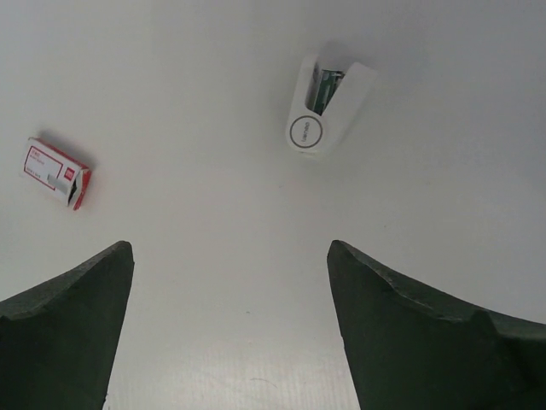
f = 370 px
Q1. How wide do my fingers need to spread to hold the box at pixel (59, 172)?
(A) 0.127 metres (B) 0.040 metres (C) 0.071 metres
A1. (B)

